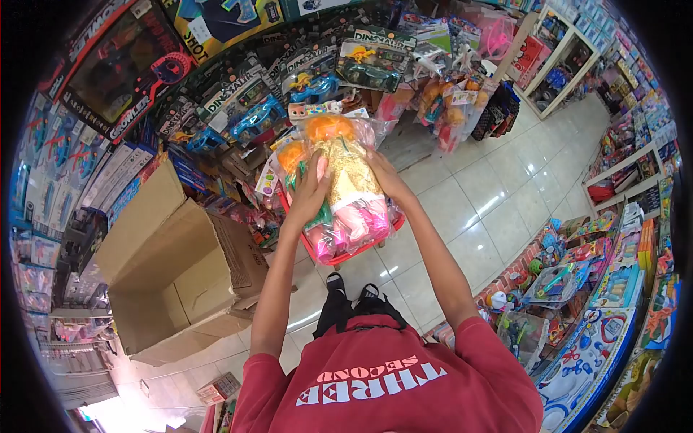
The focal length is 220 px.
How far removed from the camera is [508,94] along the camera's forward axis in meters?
1.014

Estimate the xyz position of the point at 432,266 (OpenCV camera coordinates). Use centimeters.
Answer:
(16.0, 8.4, 40.1)

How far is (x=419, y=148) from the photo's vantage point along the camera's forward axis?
4.916ft

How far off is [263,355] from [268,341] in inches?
2.24

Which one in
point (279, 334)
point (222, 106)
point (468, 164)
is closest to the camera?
point (279, 334)

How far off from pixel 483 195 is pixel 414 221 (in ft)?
4.626

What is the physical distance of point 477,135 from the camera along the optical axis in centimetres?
132.9

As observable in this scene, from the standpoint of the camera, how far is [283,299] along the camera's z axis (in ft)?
1.210

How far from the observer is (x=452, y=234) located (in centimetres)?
140.9

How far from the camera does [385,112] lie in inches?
40.74

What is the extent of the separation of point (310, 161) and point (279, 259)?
201mm

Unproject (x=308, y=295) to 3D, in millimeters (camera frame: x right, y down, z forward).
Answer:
(-281, 500, 1453)

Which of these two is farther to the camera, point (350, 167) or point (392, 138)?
point (392, 138)

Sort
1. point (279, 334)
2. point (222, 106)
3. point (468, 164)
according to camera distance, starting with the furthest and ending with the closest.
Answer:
point (468, 164) → point (222, 106) → point (279, 334)

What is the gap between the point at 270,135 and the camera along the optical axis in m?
1.105

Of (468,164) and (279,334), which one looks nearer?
(279,334)

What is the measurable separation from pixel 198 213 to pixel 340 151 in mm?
421

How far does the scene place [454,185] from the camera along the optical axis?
4.887 ft

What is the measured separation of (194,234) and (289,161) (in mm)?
442

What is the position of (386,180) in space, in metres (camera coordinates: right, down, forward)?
(0.072, -0.082, 0.423)

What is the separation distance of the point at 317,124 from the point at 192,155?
526mm

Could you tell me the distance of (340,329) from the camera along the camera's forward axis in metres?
0.465

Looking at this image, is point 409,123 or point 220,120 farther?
point 409,123
